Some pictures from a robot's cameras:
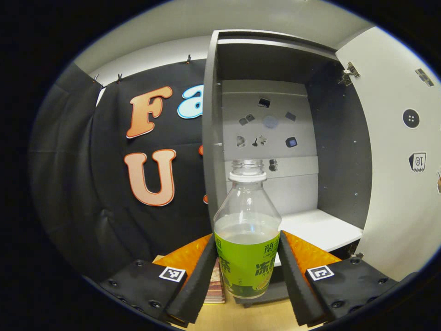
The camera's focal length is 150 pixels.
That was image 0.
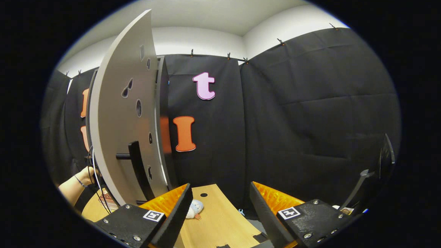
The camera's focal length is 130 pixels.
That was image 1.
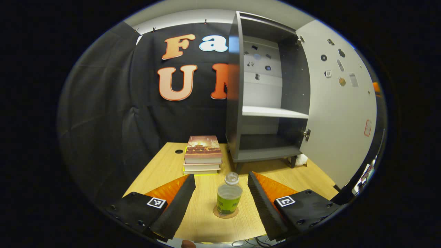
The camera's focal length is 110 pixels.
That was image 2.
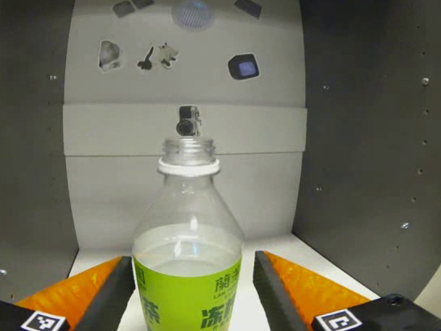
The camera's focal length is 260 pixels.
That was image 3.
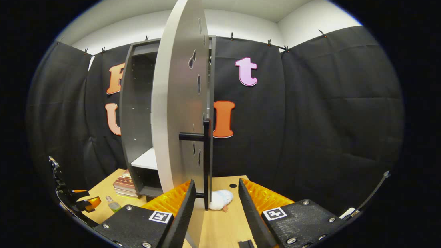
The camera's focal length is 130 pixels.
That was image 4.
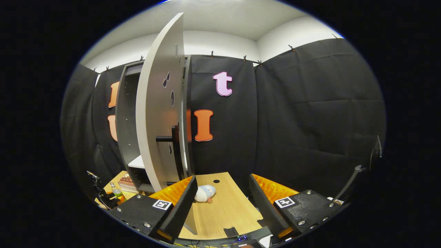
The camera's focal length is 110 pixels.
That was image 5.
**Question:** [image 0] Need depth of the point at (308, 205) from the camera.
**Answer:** It's roughly 49.0 centimeters from the lens.

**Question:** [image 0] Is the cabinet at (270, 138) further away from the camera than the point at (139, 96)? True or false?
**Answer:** False.

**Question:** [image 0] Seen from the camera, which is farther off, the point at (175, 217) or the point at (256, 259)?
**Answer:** The point at (175, 217) is further.

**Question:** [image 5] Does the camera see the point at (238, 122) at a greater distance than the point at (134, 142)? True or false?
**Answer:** True.

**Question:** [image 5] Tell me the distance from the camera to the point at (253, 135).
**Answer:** Somewhere near 107.6 centimeters.

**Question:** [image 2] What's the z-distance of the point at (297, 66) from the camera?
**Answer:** Depth: 43.7 centimeters.

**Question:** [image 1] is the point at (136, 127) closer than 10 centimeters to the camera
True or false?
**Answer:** False.

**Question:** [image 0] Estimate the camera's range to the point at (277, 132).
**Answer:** Approximately 51.3 centimeters.

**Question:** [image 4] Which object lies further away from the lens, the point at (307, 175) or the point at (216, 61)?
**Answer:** The point at (216, 61).

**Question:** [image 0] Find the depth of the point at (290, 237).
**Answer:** Depth: 11.1 centimeters.

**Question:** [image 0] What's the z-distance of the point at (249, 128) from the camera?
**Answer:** Its depth is about 52.3 centimeters.

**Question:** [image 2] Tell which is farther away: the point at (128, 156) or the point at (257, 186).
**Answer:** The point at (128, 156) is further.

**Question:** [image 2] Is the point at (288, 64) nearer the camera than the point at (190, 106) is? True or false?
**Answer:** True.

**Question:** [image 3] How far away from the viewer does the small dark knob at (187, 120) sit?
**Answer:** Estimated at 34.3 centimeters.

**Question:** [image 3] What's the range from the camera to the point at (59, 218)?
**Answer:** Depth: 26.8 centimeters.

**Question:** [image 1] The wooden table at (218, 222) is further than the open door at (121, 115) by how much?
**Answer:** Something like 27.9 centimeters.

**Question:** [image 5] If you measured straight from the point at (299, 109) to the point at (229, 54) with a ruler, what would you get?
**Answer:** Roughly 113.8 centimeters in a straight line.

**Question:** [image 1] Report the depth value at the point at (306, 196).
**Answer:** Estimated at 51.3 centimeters.

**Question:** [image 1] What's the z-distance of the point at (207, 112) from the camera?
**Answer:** I'd say 100.0 centimeters.

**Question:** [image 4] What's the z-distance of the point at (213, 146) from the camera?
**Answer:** Close to 98.3 centimeters.

